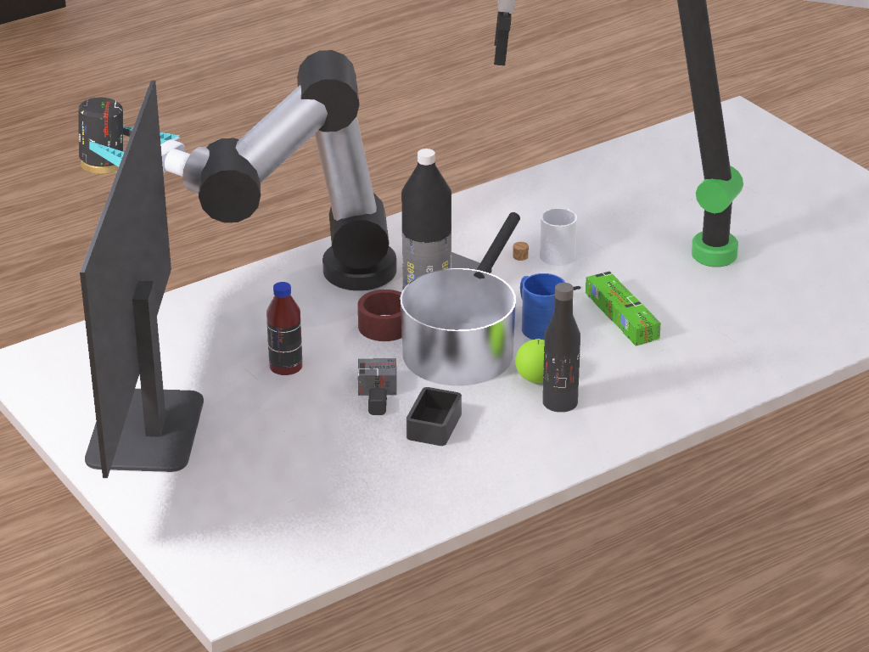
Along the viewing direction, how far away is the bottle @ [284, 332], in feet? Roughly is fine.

Around 12 feet.

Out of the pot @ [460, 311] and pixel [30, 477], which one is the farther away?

Pixel [30, 477] is farther.

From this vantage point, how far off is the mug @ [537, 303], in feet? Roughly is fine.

12 feet or so.

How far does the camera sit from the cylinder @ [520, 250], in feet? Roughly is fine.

Depth: 13 feet.

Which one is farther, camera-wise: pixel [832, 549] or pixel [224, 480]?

Pixel [832, 549] is farther.

